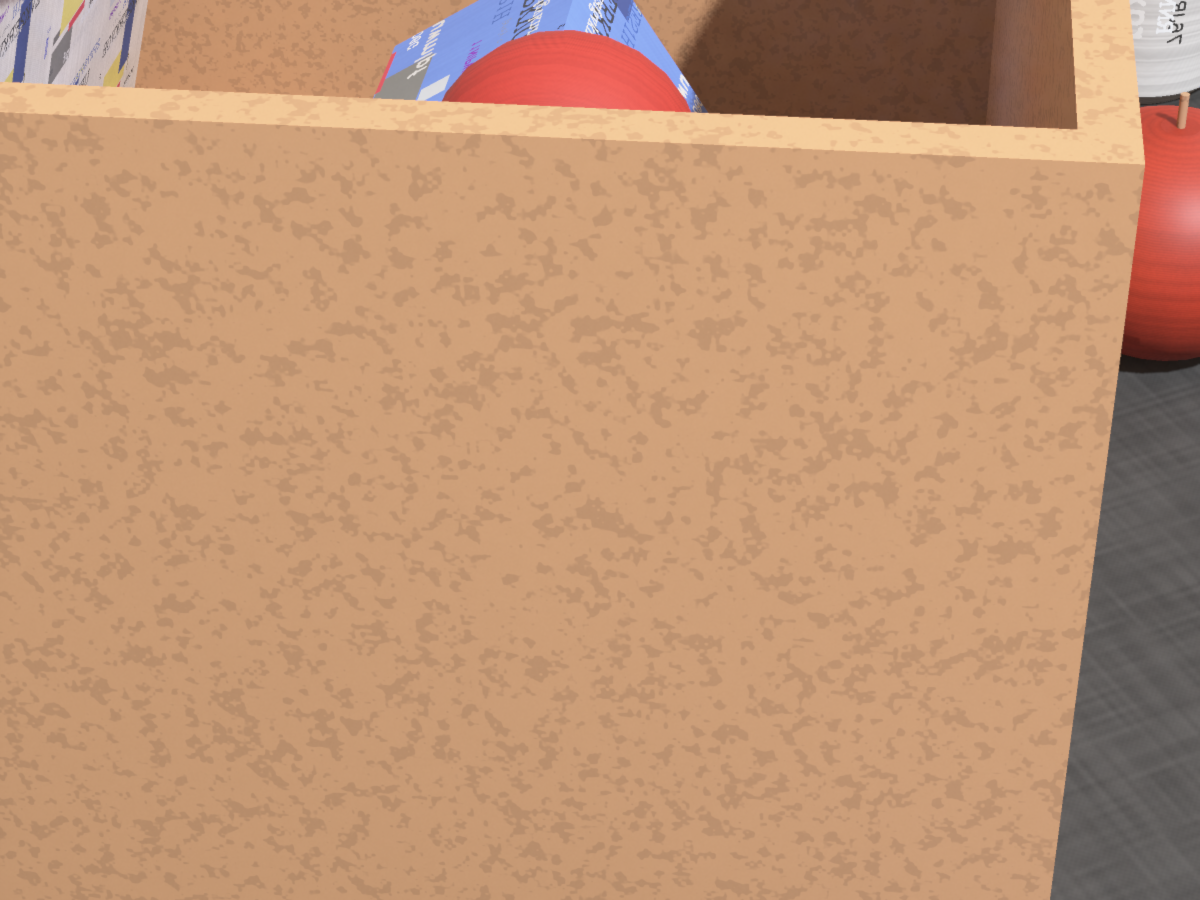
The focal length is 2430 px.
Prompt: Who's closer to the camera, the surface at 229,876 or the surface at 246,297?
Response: the surface at 246,297

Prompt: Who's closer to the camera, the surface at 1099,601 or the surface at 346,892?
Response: the surface at 346,892

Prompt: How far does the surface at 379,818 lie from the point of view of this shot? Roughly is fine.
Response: 47 centimeters

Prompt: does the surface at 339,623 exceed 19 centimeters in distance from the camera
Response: yes

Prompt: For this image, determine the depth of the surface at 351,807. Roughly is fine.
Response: 47 centimeters

